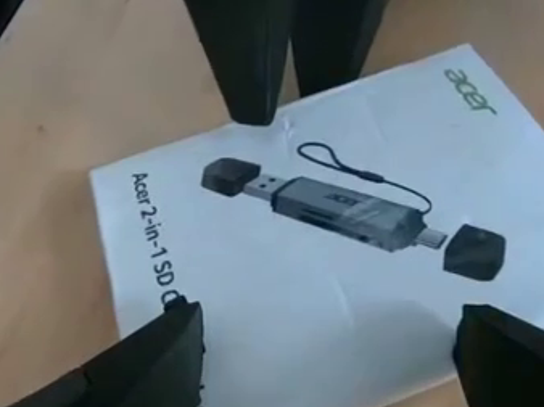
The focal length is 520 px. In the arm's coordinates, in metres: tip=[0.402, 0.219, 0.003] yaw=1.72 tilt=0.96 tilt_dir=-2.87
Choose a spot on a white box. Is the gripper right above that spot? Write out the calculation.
White box: pixel (332, 311)
Where the gripper would land: (338, 325)
Error right in the picture ≈ -0.002 m
Error up in the picture ≈ 0.003 m
Picture right, in the arm's axes = (cos(yaw), sin(yaw)) = (cos(1.72), sin(1.72)) = (-0.149, 0.989)
Picture up, in the arm's axes = (-sin(yaw), cos(yaw)) = (-0.989, -0.149)
Move = error right × picture right + error up × picture up = -0.002 × (-0.149, 0.989) + 0.003 × (-0.989, -0.149) = (-0.003, -0.002) m
Target = tip + move = (0.402, 0.219) + (-0.003, -0.002) = (0.399, 0.217) m
Distance to move = √((-0.003)² + (-0.002)²) = 0.004 m
Lined up (within 0.02 m)? 0.004 < 0.02, so yes
